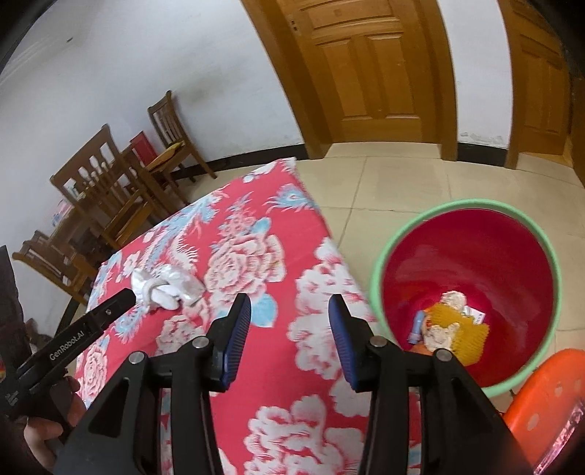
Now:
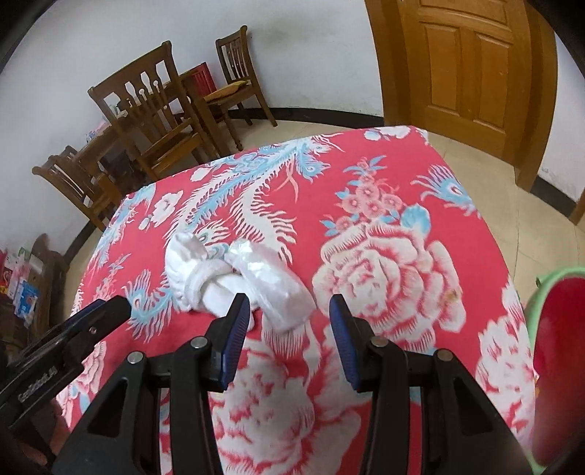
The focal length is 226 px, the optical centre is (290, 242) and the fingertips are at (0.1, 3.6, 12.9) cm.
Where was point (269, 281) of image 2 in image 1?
[179, 281]
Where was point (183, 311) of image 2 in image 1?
[146, 312]
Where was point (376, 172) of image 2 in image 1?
[244, 205]
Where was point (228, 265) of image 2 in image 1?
[163, 280]
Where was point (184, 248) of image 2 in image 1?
[139, 276]
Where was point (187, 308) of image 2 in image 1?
[147, 309]
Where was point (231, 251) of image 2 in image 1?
[162, 271]
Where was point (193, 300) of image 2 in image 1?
[147, 300]
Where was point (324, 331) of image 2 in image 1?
[209, 299]
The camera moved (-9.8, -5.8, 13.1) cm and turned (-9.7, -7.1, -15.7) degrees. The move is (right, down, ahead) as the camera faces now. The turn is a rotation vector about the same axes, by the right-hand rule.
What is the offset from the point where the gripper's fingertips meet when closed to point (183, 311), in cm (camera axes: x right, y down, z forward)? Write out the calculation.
Same point in image 1: (146, 312)
Lens distortion: noticeable, but triangulation still works here
Corrected for the turn = (146, 312) rotated by (9.7, 7.1, 15.7) degrees = (178, 235)
Parallax in y = 235 - 311 = -76 px
Pixels from centre = 235 - 242 = -7 px
Depth = (focal length * move down - pixels from centre * move ahead) / parallax = (226 * (-5.8) - (-7) * 13.1) / (-76) = (-1310.8 - (-91.7)) / (-76) = -1219.1 / (-76) = 16.0 cm
Right of the camera ~ -8.5 cm
Down from the camera ~ 5.6 cm
From the fingertips = (right, down, depth) - fingertips = (-8.5, 5.6, 16.0) - (0.1, 3.6, 12.9) = (-8.6, 2.0, 3.1) cm
If I closed now, would that point be between the fingertips? no
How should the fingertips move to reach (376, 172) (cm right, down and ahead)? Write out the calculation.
Same point in image 1: (244, 205)
Lens distortion: too large to triangulate
Depth by eye ~ 22.1 cm
Right of the camera ~ 9.2 cm
Down from the camera ~ -7.5 cm
From the fingertips = (right, down, depth) - fingertips = (9.2, -7.5, 22.1) - (0.1, 3.6, 12.9) = (9.1, -11.1, 9.2) cm
If I closed now, would that point be between the fingertips? no
